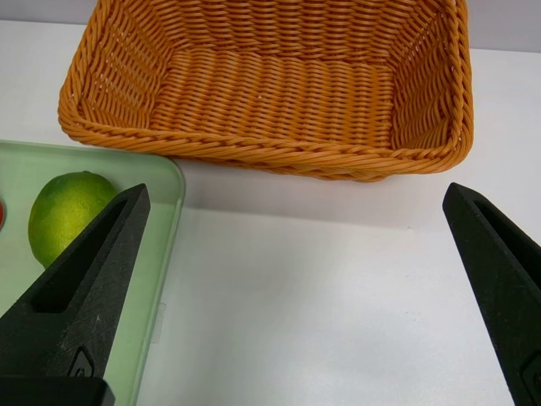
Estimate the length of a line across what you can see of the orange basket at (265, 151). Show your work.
Real size ~ 29.7 cm
Edges: (61, 89), (472, 89)
Apparent size = 472 - 61 = 411 px
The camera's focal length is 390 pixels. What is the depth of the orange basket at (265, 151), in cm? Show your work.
Depth = focal length * real size / apparent size = 390 * 29.7 / 411 = 28.2 cm
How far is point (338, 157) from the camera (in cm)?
25.1
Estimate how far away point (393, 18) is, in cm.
33.8
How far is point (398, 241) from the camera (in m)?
0.32
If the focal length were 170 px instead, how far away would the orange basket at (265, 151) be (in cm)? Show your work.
Depth = focal length * real size / apparent size = 170 * 29.7 / 411 = 12.3 cm
